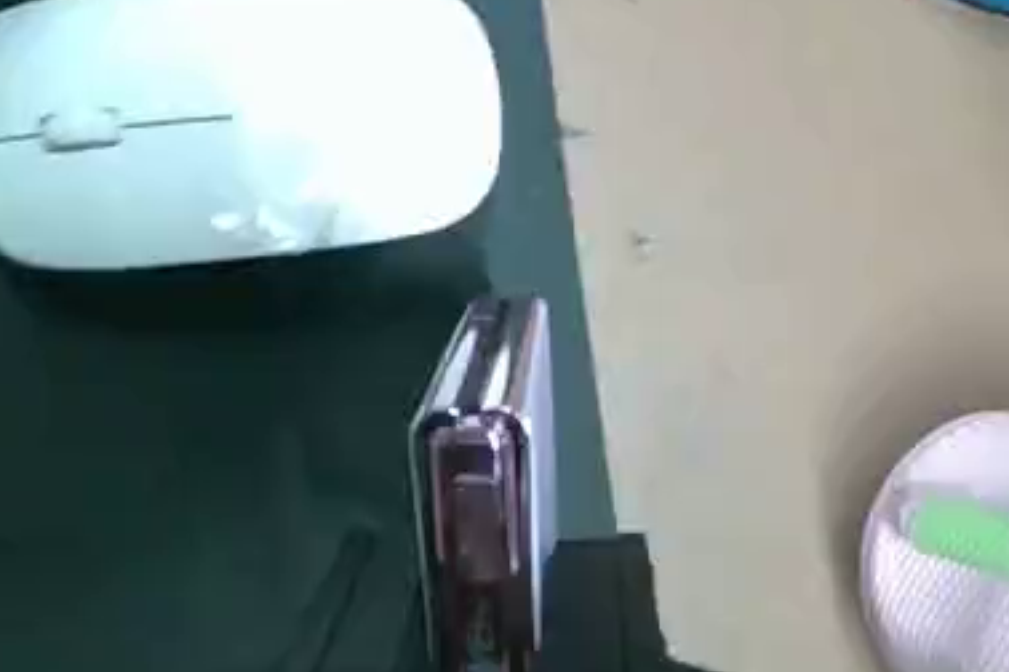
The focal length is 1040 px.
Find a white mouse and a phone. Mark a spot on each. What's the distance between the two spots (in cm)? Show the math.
White mouse: pixel (230, 116), depth: about 20.9 cm
Phone: pixel (484, 462), depth: about 11.6 cm
Offset across the image: about 7.8 cm
Depth offset = 20.9 - 11.6 = 9.3 cm
Straight-line distance = sqrt(offset across the image^2 + depth offset^2) = sqrt(7.8^2 + 9.3^2) = 12.1 cm
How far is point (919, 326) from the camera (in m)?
0.28
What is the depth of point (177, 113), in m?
0.21
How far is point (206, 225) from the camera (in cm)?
21.0
